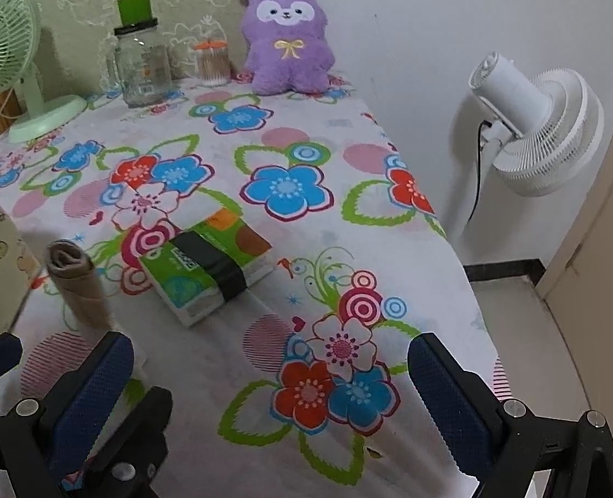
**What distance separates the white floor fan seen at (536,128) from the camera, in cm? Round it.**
49 cm

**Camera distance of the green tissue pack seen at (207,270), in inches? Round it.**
8 in

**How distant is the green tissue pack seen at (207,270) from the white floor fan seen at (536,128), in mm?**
615 mm

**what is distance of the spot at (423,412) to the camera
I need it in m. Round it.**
0.16 m

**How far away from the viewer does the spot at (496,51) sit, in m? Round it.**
0.57 m

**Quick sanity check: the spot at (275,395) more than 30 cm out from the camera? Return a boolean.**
false

